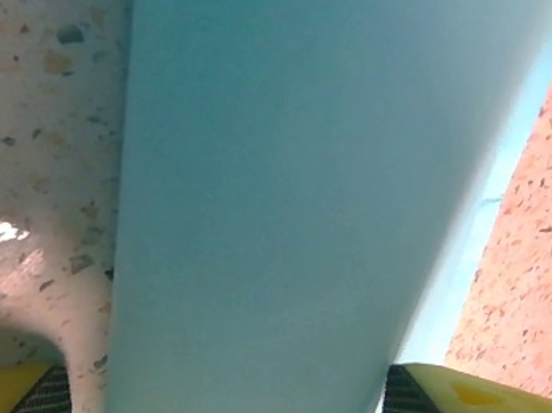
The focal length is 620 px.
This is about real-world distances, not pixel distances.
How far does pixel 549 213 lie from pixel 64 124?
0.399 feet

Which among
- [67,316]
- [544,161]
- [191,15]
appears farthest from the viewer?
[544,161]

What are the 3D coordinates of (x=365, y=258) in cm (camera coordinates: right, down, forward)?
(1.2, 0.7, 8.8)

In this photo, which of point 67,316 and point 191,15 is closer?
point 191,15

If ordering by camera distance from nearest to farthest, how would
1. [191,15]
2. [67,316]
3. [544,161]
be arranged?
[191,15] < [67,316] < [544,161]

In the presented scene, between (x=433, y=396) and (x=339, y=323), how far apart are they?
0.017 m

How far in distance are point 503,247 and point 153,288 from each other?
95 mm

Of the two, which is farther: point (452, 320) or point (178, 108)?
point (452, 320)

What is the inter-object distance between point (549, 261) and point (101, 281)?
0.404 ft

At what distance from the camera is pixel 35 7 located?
0.206ft

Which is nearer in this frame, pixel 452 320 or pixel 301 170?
pixel 301 170

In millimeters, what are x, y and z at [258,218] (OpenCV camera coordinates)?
(-2, 1, 78)

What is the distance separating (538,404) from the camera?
0.078 m

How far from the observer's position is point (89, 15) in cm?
6.7

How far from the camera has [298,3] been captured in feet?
0.218

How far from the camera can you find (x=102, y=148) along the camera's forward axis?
0.250 feet

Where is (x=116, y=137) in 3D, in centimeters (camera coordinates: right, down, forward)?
(-2.0, -0.9, 7.7)

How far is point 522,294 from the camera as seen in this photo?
0.167m

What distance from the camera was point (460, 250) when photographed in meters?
0.136

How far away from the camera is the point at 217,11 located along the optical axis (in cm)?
6.5

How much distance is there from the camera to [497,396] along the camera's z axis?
3.13 inches

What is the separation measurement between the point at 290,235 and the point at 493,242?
80mm

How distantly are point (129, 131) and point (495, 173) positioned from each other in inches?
3.25
